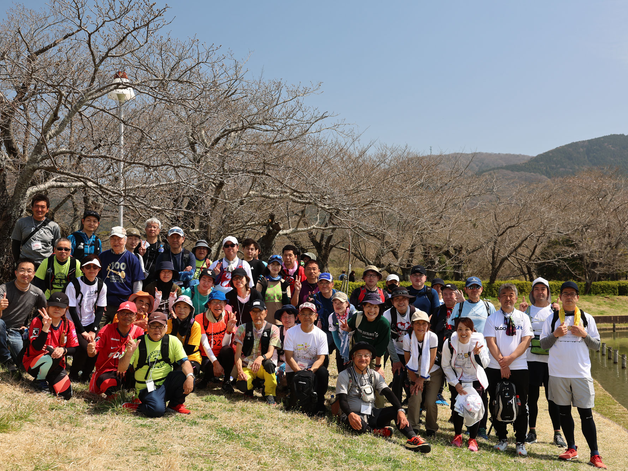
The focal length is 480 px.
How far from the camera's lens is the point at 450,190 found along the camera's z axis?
18932mm

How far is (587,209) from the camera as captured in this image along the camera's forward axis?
94.7ft

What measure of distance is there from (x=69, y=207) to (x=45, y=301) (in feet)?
31.1

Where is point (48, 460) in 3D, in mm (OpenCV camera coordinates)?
(-2067, 1755, 3678)

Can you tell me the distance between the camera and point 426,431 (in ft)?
18.4

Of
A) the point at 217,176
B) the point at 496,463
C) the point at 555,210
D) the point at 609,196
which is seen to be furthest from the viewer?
the point at 609,196

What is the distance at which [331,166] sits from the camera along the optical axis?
14313 millimetres

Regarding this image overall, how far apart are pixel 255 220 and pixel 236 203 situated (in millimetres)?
2361

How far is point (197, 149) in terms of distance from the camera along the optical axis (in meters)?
10.3

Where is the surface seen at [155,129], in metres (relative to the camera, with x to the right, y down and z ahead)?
(-3.20, -2.14, 9.58)

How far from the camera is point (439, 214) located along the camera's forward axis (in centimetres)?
1609

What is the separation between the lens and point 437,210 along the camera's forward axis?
17075 millimetres

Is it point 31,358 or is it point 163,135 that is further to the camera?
point 163,135

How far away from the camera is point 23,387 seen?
16.9ft

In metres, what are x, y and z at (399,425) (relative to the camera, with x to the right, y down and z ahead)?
(0.93, 2.07, 5.19)

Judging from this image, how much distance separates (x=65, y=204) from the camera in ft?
44.4

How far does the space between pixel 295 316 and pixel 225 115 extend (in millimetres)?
5987

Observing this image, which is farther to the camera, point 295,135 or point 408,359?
point 295,135

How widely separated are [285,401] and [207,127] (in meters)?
6.87

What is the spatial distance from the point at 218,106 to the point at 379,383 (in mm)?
6202

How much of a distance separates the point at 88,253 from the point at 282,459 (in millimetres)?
3855

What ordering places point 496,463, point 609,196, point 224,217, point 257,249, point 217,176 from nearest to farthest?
point 496,463
point 257,249
point 217,176
point 224,217
point 609,196

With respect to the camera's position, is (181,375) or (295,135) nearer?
(181,375)
